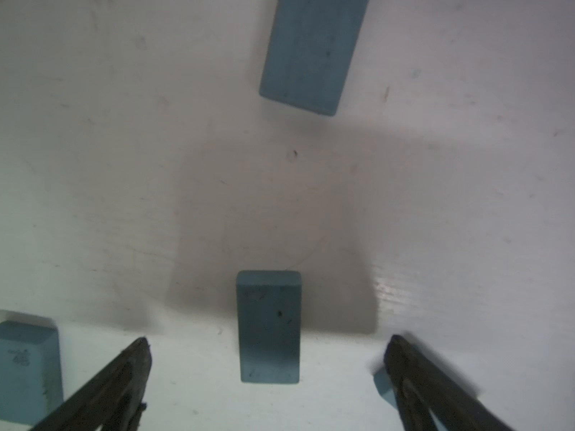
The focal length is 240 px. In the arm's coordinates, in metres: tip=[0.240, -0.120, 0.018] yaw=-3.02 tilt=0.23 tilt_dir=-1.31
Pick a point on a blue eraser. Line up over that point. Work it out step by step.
Blue eraser: pixel (268, 328)
Where the gripper would land: (270, 346)
Error right in the image ~ -0.001 m
Error up in the image ~ 0.008 m
Image right, in the arm's axes = (cos(yaw), sin(yaw)) = (cos(-3.02), sin(-3.02)) = (-0.993, -0.121)
Image up, in the arm's axes = (-sin(yaw), cos(yaw)) = (0.121, -0.993)
Move = error right * image right + error up * image up = -0.001 * (-0.993, -0.121) + 0.008 * (0.121, -0.993) = (0.002, -0.008) m
New position = tip + move = (0.240, -0.120) + (0.002, -0.008) = (0.242, -0.128) m
Distance to move = sqrt(0.002**2 + (-0.008)**2) = 0.008 m
Lined up before the move (within 0.02 m)? 0.008 < 0.02, so yes
